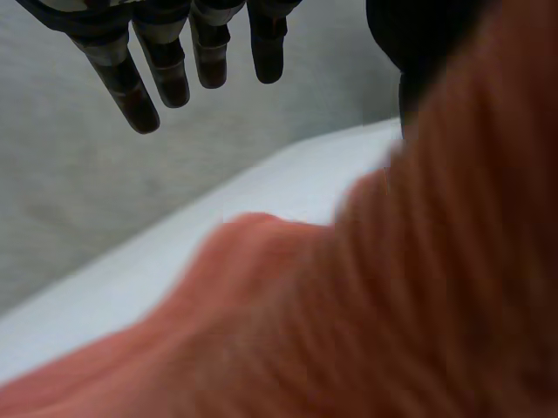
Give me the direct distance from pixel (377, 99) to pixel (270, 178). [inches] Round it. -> approx 34 in
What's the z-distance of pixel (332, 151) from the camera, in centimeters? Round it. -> Maybe 70 cm.
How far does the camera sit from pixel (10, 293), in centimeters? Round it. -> Roughly 49 cm.
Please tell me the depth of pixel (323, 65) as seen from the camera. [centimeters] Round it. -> Roughly 110 cm.
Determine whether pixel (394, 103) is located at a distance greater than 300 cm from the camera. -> no
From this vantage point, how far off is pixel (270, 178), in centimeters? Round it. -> 70 cm, roughly.
